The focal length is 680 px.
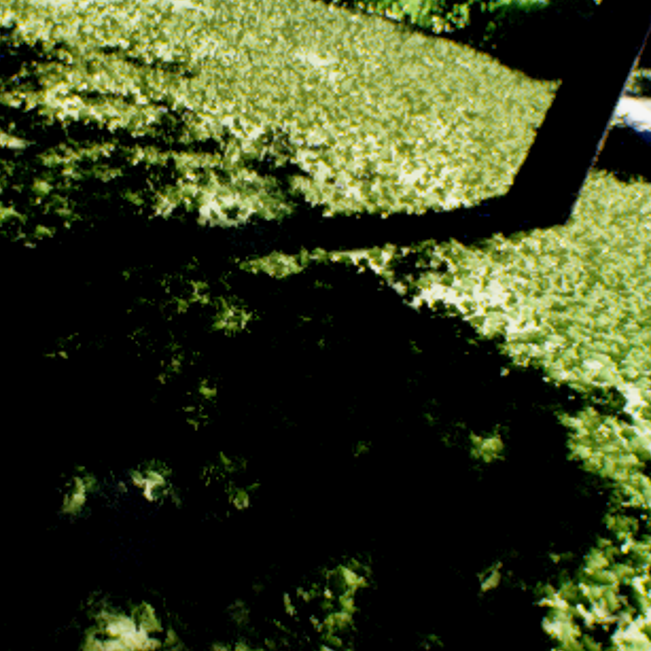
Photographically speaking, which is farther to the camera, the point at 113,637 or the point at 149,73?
the point at 149,73

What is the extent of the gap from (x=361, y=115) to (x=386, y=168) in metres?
2.35

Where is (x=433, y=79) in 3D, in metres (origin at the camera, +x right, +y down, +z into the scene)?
(2.09, -5.12, 14.96)

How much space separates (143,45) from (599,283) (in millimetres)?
7372

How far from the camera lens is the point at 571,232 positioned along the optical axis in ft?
31.0

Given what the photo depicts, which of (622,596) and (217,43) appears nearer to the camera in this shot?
(622,596)

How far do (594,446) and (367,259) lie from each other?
2.42 m

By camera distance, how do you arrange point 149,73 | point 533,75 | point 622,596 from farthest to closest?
point 533,75 → point 149,73 → point 622,596

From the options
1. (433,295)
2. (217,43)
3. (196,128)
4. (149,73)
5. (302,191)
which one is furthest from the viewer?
(217,43)

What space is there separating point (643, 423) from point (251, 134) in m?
5.37

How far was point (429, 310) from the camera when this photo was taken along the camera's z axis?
609 cm

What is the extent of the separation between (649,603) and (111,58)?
8794 mm

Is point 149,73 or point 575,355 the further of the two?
point 149,73

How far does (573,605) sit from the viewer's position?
3839 mm

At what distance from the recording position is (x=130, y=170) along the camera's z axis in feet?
20.7

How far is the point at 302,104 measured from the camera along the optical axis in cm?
1038

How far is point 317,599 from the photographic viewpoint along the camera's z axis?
3.13 m

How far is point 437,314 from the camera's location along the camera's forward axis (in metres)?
6.19

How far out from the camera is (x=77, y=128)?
22.4 ft

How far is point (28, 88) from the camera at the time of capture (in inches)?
288

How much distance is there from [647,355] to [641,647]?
382cm

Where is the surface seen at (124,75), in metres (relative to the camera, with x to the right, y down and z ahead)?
(-2.75, -3.38, 8.91)

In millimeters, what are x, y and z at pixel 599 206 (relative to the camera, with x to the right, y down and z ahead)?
(3819, -1706, 10777)
